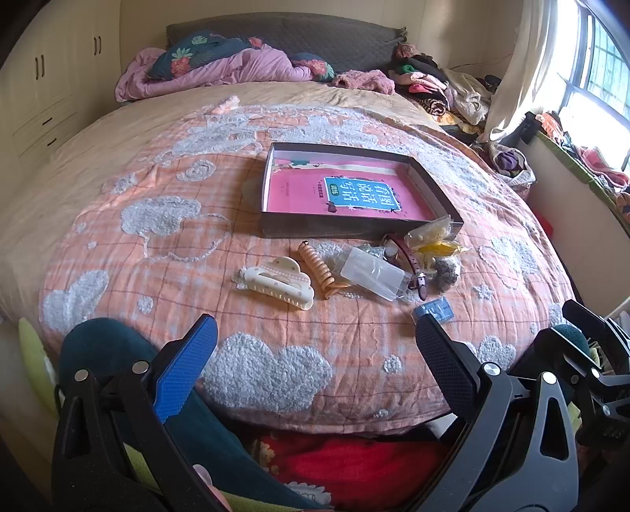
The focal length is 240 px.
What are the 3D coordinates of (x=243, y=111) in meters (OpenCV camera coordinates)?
(-0.238, -0.471, 0.697)

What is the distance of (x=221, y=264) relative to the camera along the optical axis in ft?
0.896

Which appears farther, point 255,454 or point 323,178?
point 323,178

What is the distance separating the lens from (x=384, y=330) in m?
0.247

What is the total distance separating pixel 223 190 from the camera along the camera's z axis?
37.1 centimetres

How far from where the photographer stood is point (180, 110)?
753 millimetres

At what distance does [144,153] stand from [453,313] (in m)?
0.708

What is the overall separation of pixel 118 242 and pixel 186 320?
181 millimetres

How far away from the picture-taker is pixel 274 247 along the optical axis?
0.987 ft

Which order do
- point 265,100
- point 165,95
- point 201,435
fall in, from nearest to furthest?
point 201,435, point 265,100, point 165,95

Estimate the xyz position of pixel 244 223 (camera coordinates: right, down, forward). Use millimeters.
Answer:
(-96, -37, 321)

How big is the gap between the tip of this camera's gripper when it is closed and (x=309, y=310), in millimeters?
126

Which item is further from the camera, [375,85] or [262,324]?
[375,85]

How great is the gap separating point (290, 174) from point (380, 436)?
1.510ft

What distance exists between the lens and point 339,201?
0.374m

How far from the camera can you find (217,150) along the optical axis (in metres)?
0.468

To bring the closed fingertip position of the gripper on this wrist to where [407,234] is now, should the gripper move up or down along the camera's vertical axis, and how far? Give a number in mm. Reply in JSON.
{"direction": "up", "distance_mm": 57}

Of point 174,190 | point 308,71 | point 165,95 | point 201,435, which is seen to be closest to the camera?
point 201,435

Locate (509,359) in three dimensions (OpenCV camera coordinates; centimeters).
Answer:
(27.7, 15.4, 23.6)

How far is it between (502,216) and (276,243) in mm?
514

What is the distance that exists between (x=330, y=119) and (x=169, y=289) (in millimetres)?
681

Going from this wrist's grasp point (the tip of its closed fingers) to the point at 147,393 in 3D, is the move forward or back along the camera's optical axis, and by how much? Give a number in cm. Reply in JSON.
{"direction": "back", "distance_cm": 7.9}

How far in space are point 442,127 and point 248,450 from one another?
196.4cm

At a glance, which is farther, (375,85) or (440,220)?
(375,85)

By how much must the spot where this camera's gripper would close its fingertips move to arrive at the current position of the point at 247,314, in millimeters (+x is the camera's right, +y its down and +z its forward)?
(-70, 32, 110)

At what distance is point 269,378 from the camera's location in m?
0.217

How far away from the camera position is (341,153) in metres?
0.460
